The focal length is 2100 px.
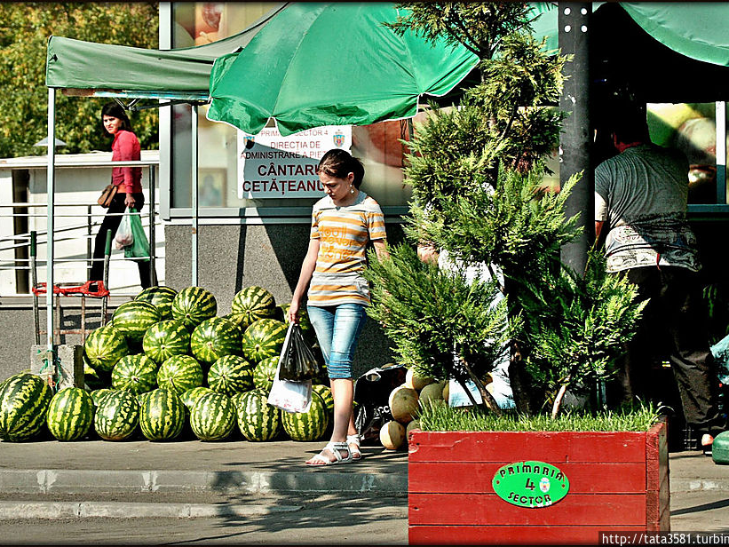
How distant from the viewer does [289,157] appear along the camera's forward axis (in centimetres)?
2197

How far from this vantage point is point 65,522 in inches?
514

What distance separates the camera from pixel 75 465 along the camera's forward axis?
15.2 meters

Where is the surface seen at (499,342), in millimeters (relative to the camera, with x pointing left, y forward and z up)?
(-646, 10056, -329)

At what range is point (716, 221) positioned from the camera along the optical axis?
19.9m

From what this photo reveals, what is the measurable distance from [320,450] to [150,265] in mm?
7612

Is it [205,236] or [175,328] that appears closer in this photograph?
[175,328]

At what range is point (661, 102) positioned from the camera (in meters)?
19.3

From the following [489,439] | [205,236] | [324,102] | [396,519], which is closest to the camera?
[489,439]

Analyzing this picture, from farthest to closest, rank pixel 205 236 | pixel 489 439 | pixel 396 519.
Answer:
pixel 205 236
pixel 396 519
pixel 489 439

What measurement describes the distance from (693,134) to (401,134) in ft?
9.85

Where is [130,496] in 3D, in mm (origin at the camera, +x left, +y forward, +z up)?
(1565, 14083, -1497)

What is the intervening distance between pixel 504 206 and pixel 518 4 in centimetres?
160

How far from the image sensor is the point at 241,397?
56.9ft

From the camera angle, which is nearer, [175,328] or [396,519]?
[396,519]

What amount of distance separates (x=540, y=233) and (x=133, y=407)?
26.9 ft

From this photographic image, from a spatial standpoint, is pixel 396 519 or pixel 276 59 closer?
pixel 396 519

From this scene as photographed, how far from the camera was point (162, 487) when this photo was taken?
14.3 m

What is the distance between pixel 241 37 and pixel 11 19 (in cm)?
4275

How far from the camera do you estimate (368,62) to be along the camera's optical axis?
1694 cm

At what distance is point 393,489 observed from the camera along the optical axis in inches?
544

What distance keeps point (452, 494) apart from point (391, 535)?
1893 millimetres

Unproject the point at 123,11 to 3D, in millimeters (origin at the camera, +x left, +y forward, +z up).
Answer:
(6722, 58707, 7330)
